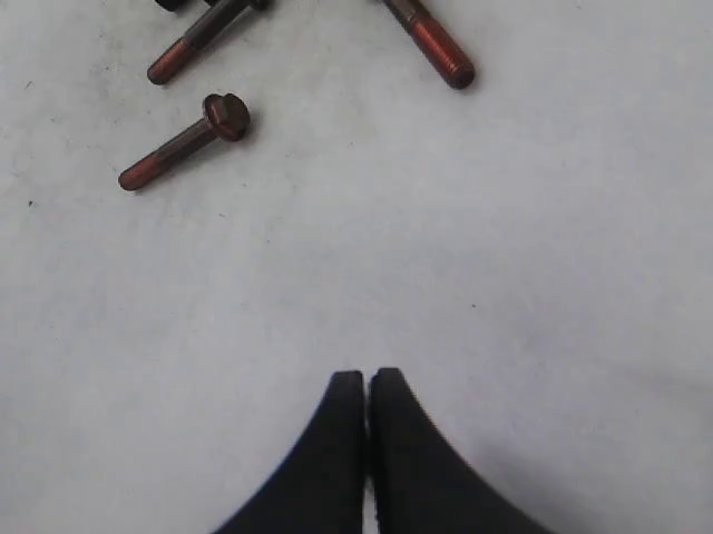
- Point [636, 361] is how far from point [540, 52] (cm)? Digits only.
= 9.5
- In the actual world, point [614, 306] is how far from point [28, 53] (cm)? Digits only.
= 35.4
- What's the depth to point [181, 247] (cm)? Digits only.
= 21.8
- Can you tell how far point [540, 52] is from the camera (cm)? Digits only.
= 16.9
